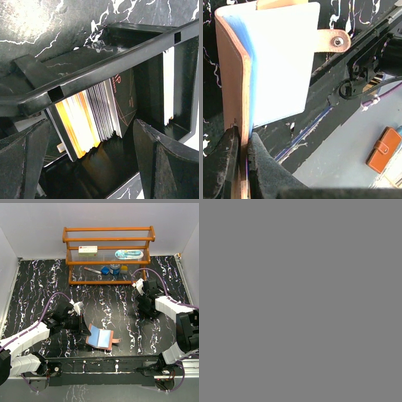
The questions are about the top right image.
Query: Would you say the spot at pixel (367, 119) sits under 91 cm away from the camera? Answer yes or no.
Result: Yes
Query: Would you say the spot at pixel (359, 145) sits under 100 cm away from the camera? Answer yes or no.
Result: Yes
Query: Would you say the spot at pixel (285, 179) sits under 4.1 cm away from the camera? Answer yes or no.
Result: No
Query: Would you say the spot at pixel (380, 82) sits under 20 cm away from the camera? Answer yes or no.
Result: No
